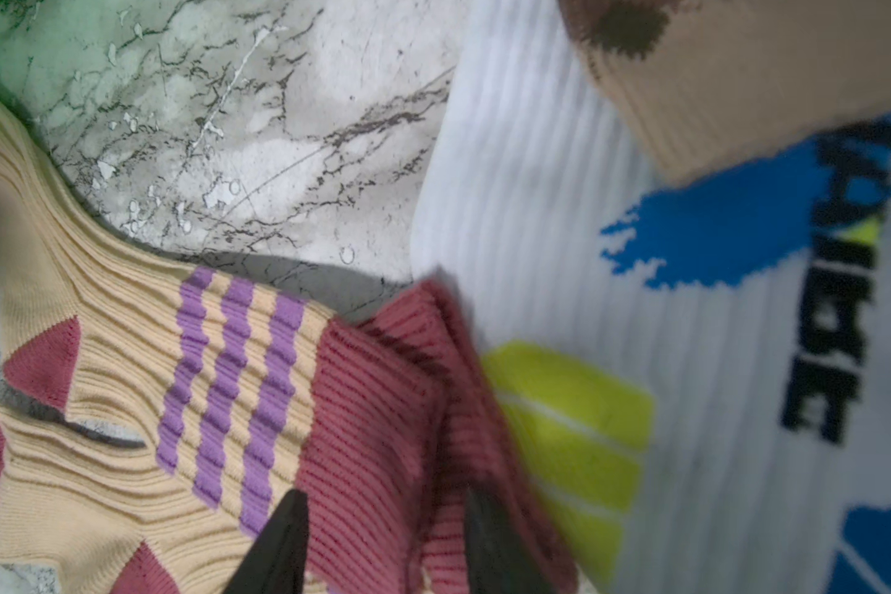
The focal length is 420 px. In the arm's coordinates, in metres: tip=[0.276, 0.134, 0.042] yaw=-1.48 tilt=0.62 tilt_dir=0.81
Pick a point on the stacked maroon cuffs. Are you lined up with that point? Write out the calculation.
Stacked maroon cuffs: at (372, 453)
Spot straight below the gripper: (409, 490)
Offset right in the image ≈ -0.013 m
Offset up in the image ≈ 0.005 m
Image right, in the arm's axes = (cos(yaw), sin(yaw)) = (cos(-1.48), sin(-1.48)) = (0.091, -0.996)
Image up, in the arm's axes = (-sin(yaw), cos(yaw)) = (0.996, 0.091)
Move = offset right · image right + offset up · image up = -0.013 · (0.091, -0.996) + 0.005 · (0.996, 0.091) = (0.004, 0.013) m
New position = tip + move = (0.276, 0.134) + (0.004, 0.013) = (0.280, 0.147) m
Length of the move = √(0.004² + 0.013²) = 0.014 m
Lined up (within 0.02 m)? 0.014 < 0.02, so yes
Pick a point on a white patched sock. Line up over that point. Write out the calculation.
White patched sock: at (770, 338)
Spot straight below the gripper: (409, 490)
Offset right in the image ≈ 0.071 m
Offset up in the image ≈ 0.041 m
Image right, in the arm's axes = (cos(yaw), sin(yaw)) = (cos(-1.48), sin(-1.48)) = (0.091, -0.996)
Image up, in the arm's axes = (-sin(yaw), cos(yaw)) = (0.996, 0.091)
Move = offset right · image right + offset up · image up = 0.071 · (0.091, -0.996) + 0.041 · (0.996, 0.091) = (0.047, -0.067) m
New position = tip + move = (0.276, 0.134) + (0.047, -0.067) = (0.323, 0.067) m
Length of the move = √(0.047² + (-0.067)²) = 0.082 m
Already lined up (within 0.02 m)? 0.082 ≥ 0.02, so no
